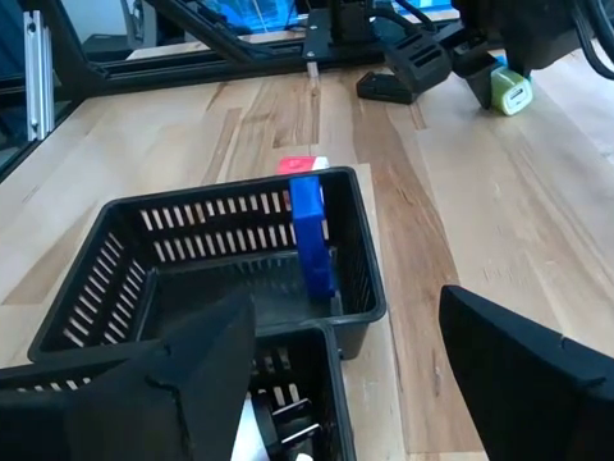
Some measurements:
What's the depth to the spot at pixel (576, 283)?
approximately 22.5 cm

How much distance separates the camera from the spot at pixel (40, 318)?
approximately 26.6 cm

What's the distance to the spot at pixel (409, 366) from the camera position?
approximately 20.4 cm

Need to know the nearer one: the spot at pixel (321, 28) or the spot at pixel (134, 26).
the spot at pixel (321, 28)

